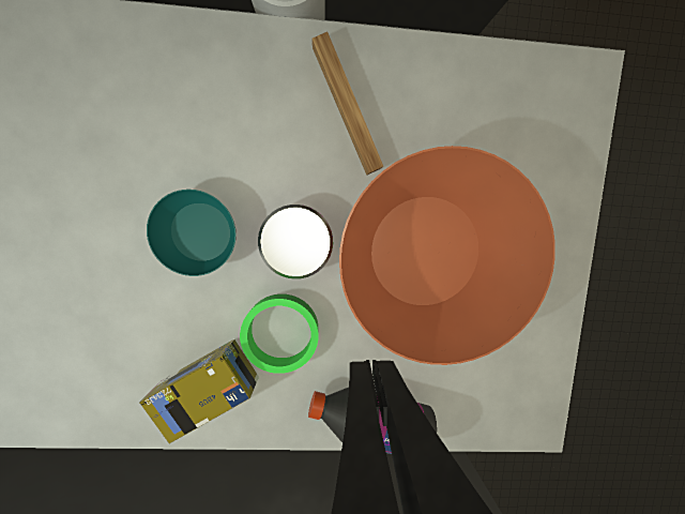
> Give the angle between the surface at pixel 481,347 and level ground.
67°
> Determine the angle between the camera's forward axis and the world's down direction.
8°
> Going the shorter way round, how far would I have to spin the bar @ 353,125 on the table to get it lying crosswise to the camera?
66°
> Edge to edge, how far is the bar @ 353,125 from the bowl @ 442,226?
32 mm
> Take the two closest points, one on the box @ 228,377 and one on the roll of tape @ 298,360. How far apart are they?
11 mm
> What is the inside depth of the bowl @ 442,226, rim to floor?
74 mm
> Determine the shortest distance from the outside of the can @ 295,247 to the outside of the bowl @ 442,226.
26 mm
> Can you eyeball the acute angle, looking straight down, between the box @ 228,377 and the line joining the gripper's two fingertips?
28°
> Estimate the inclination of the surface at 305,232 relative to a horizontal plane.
0°
